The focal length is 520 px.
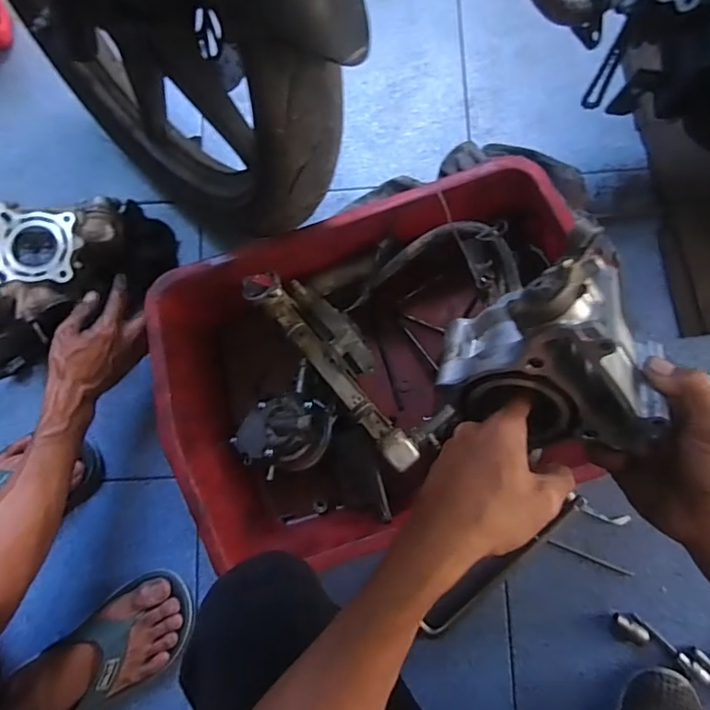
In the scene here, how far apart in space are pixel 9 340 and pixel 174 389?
332mm

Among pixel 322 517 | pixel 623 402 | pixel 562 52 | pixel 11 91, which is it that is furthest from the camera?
pixel 11 91

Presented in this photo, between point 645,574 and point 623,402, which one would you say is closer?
point 623,402

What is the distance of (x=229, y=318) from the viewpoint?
688mm

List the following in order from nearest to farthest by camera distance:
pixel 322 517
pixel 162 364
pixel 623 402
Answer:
1. pixel 623 402
2. pixel 162 364
3. pixel 322 517

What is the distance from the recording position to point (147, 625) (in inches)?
26.33

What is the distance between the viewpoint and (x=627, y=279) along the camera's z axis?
708mm

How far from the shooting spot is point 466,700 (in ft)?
2.077

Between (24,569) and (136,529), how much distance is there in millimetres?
185

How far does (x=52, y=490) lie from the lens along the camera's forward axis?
581 millimetres

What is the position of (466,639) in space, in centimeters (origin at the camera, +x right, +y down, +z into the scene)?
(14.0, 35.6, 64.5)

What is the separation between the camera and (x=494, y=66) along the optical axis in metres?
0.778

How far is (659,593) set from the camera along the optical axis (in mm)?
627

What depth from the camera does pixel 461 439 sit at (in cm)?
34.3

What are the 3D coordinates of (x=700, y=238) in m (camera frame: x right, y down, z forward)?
(0.459, -0.154, 0.671)

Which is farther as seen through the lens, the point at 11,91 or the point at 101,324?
the point at 11,91

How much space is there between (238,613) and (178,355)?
308mm

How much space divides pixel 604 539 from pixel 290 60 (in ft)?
2.076

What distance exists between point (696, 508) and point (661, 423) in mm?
61

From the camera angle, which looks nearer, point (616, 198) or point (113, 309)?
point (113, 309)

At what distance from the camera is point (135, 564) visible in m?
0.714

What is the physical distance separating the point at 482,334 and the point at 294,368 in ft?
1.229

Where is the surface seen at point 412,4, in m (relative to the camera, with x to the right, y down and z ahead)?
(0.090, -0.550, 0.808)
